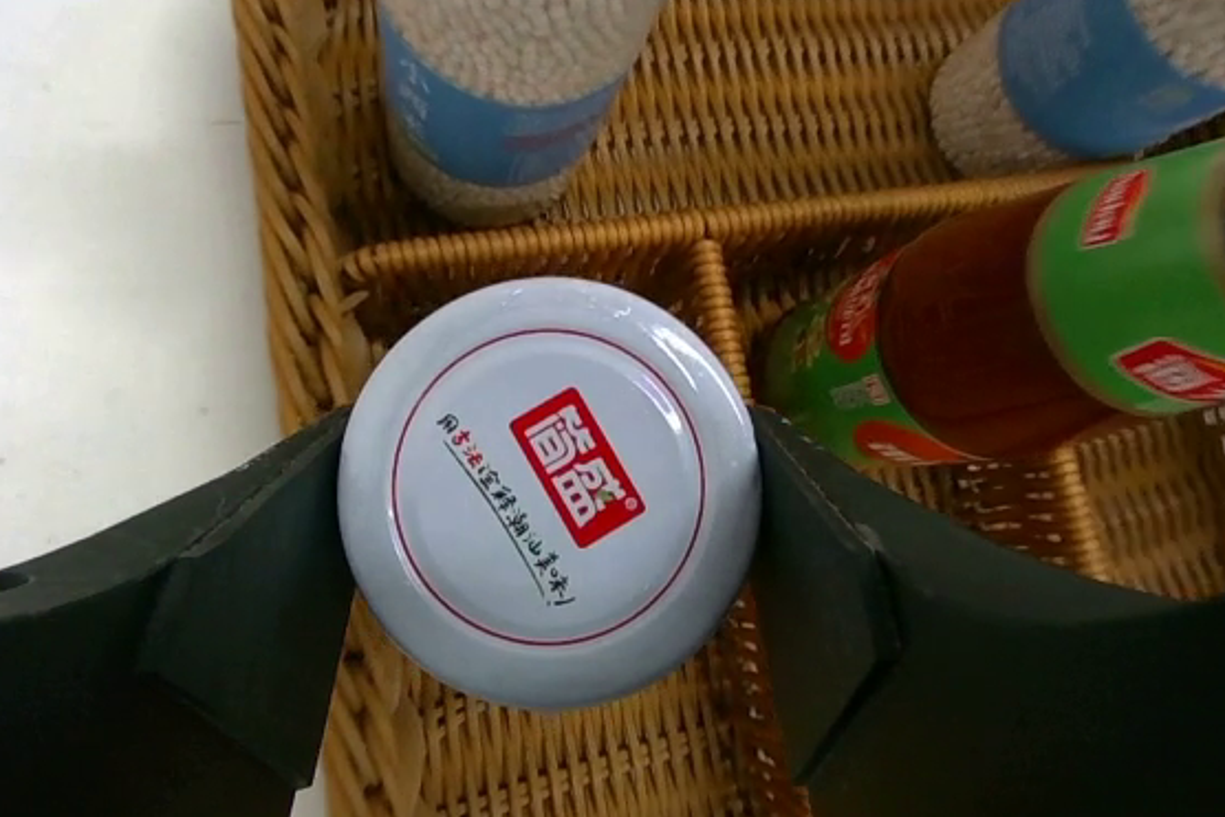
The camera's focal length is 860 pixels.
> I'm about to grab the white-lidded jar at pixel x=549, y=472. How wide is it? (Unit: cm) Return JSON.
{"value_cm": 6.0}
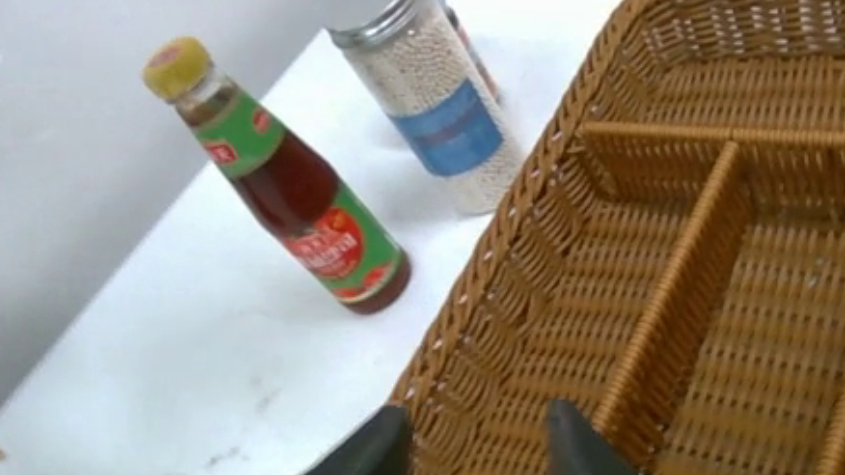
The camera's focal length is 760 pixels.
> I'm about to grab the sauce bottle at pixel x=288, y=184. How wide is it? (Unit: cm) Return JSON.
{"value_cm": 4.5}
